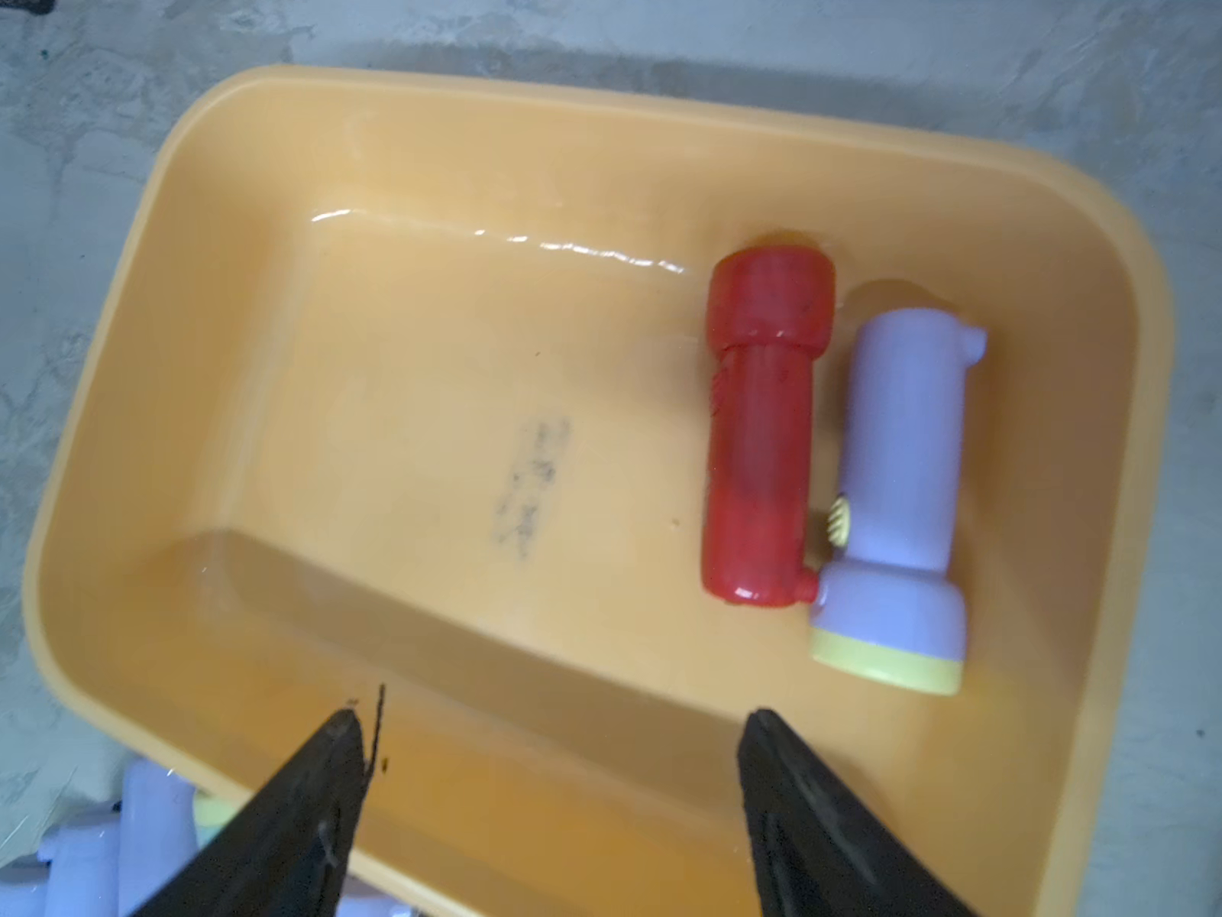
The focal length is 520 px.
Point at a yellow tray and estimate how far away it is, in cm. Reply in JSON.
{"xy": [376, 479], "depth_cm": 25.5}
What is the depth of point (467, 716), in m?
0.23
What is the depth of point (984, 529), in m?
0.18
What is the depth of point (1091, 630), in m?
0.14
